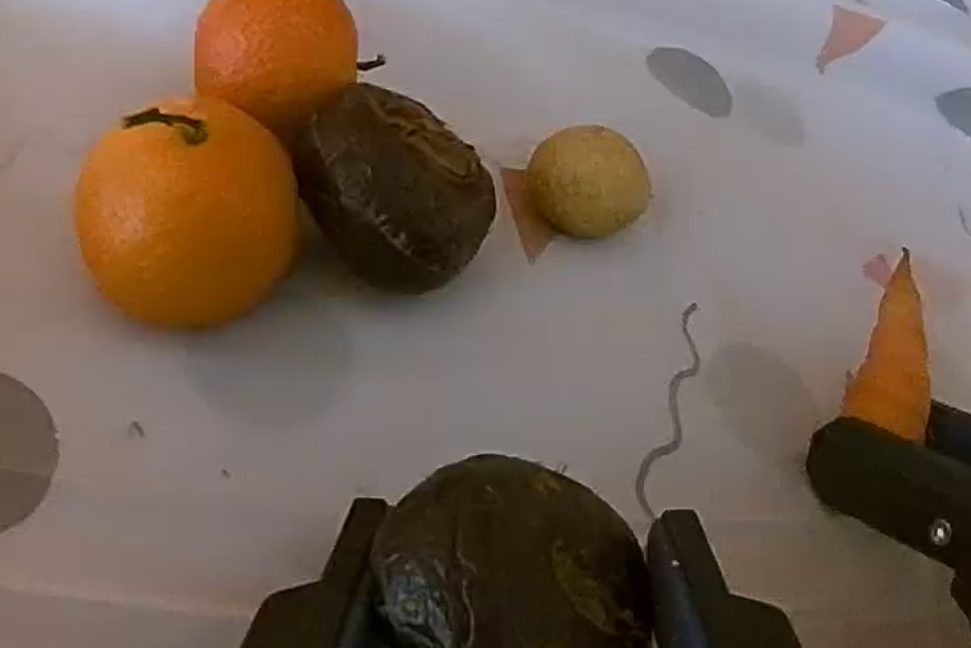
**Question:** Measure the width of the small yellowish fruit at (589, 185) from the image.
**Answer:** 26 millimetres.

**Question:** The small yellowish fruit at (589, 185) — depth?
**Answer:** 174 millimetres.

